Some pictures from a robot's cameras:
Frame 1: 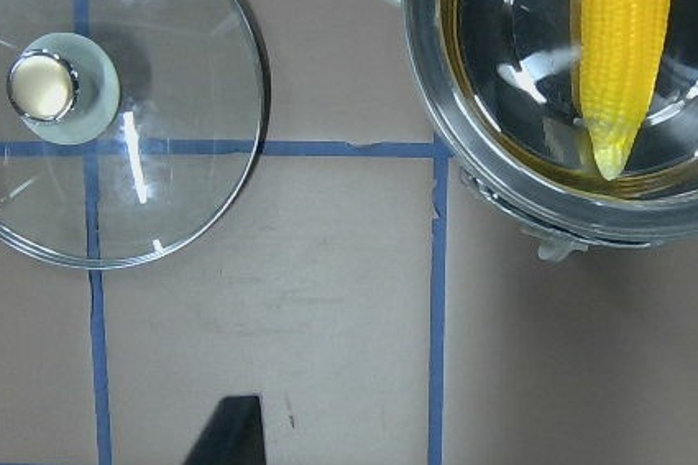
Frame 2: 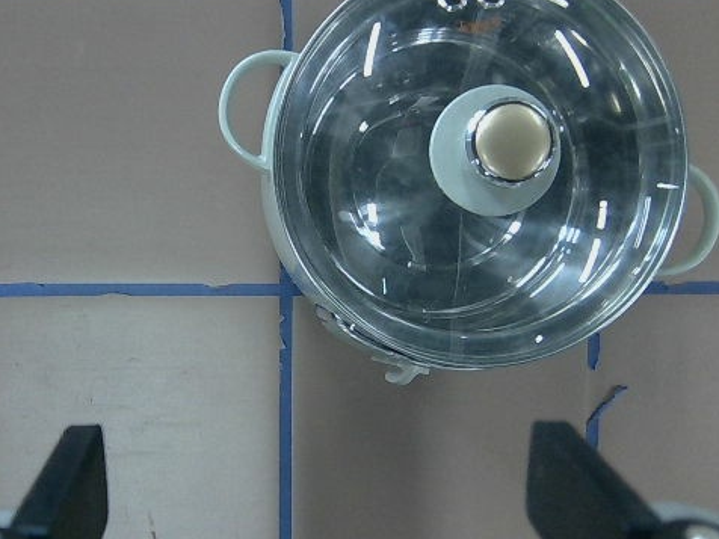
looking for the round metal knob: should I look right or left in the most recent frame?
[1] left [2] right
2
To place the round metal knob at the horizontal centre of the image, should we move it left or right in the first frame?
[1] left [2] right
2
